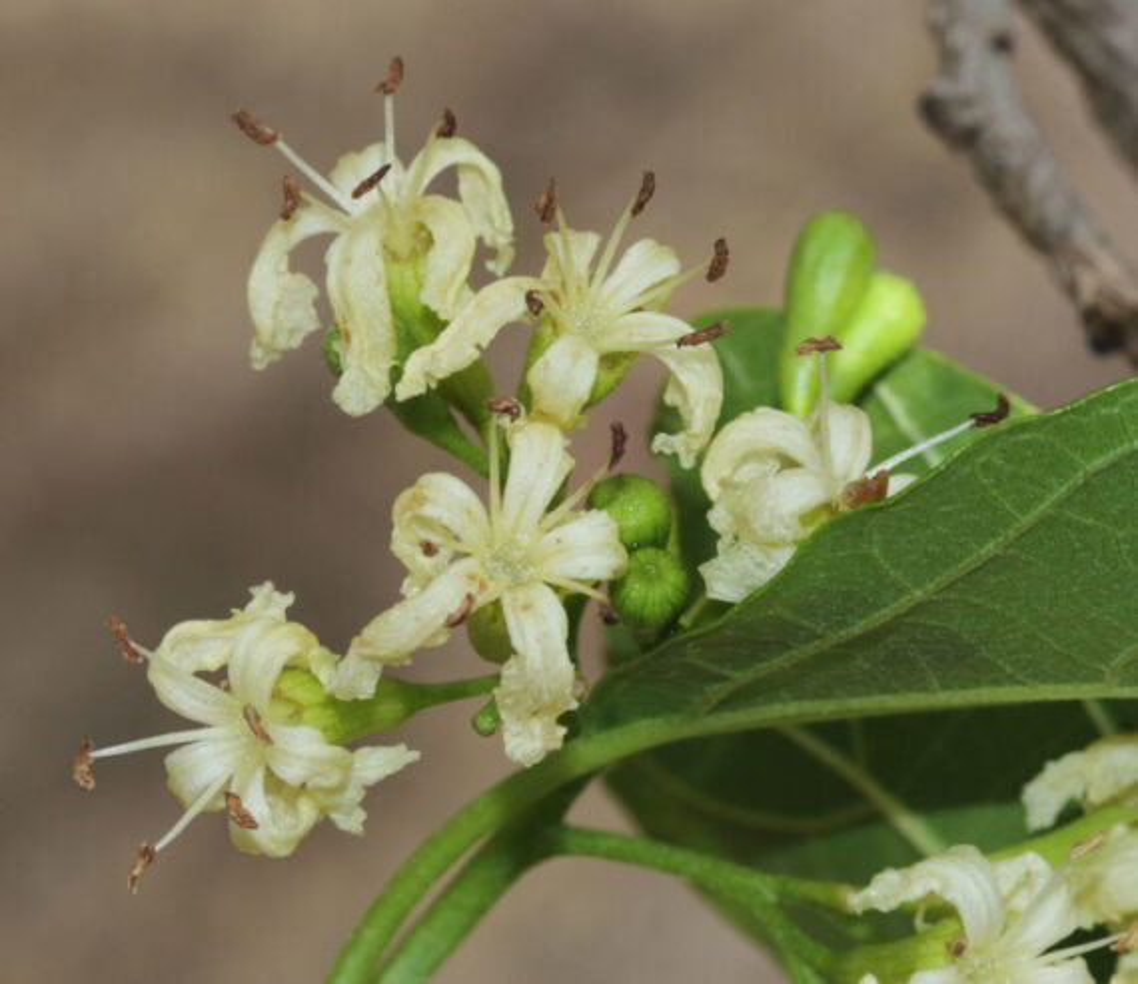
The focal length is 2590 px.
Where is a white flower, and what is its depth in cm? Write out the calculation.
Pixel: (496, 571)
Opposite edges: (508, 751), (540, 424)
Size in the image = sqrt((540 - 508)^2 + (751 - 424)^2) = 329 px
True size ≈ 1.2 cm
Depth = focal length * true size / size in the image = 2590 * 1.2 / 329 = 9.4 cm
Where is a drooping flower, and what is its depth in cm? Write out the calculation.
Pixel: (370, 244)
Opposite edges: (262, 368), (466, 140)
Size in the image = sqrt((466 - 262)^2 + (368 - 140)^2) = 306 px
True size ≈ 1.2 cm
Depth = focal length * true size / size in the image = 2590 * 1.2 / 306 = 10.2 cm
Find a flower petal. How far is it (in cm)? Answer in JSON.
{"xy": [362, 316], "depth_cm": 9.8}
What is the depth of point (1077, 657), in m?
0.096
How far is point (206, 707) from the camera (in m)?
0.099
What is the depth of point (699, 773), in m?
0.127
